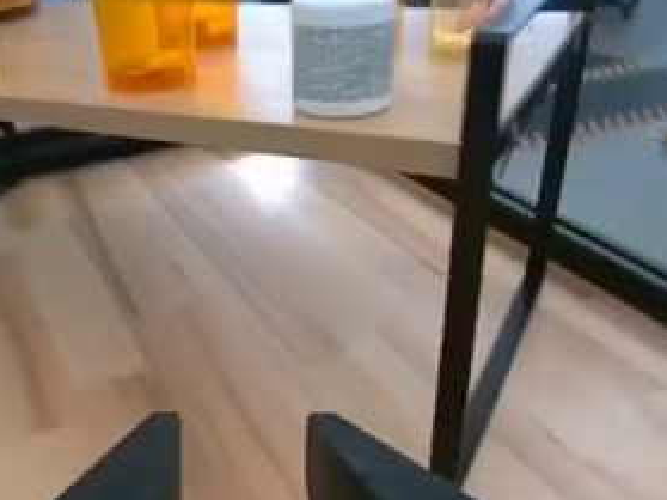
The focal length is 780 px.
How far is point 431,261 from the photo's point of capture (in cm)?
49.9

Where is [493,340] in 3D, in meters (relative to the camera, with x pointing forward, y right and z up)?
(0.423, 0.080, -0.048)

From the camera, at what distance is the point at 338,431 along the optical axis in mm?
97

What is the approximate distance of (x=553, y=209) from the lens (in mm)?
466

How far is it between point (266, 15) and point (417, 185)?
0.210 metres

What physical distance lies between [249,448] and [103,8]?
0.639 ft

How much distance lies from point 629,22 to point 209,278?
446.0cm

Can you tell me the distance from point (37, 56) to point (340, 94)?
183 mm

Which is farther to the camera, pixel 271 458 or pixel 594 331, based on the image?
pixel 594 331

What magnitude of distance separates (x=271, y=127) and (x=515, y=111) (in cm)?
8.2

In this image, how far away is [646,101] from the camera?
133.41 inches

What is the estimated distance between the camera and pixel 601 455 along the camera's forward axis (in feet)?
1.141

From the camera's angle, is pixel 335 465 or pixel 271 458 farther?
pixel 271 458

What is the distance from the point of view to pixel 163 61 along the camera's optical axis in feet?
1.030

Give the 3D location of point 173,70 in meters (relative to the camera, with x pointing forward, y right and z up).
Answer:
(0.318, -0.067, 0.074)

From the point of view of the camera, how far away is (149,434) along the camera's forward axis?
0.092m

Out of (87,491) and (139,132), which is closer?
(87,491)

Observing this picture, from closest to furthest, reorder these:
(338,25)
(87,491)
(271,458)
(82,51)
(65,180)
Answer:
(87,491)
(338,25)
(271,458)
(82,51)
(65,180)

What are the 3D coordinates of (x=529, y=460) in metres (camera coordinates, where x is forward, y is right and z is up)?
(0.343, 0.080, -0.089)

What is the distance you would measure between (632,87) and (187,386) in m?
3.528

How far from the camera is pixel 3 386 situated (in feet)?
1.219

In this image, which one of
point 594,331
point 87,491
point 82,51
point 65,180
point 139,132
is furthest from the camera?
point 65,180

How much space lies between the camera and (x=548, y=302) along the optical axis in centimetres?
45.9
